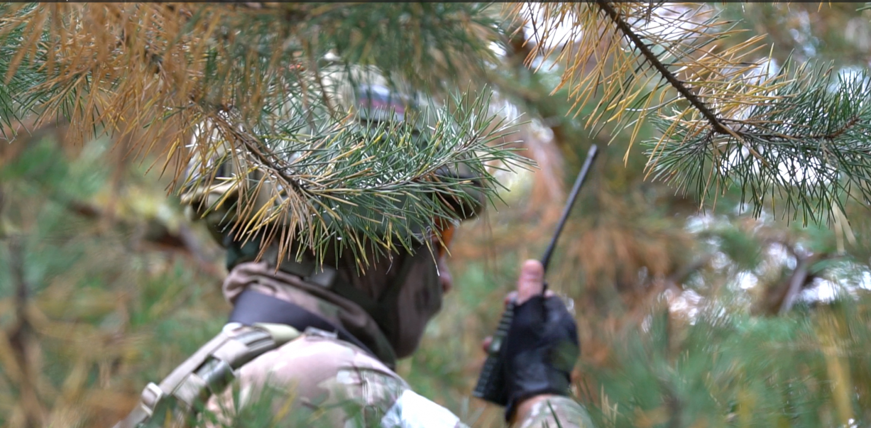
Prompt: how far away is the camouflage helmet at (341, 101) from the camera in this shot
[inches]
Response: Its depth is about 40.7 inches.

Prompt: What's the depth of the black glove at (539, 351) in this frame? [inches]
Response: 46.0 inches, roughly.

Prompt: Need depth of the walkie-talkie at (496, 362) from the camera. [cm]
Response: I'd say 119.3 centimeters.

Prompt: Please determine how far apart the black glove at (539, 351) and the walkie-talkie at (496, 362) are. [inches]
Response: Best guess: 2.0 inches.

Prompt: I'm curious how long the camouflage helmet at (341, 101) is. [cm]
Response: Probably 22.7 centimeters.

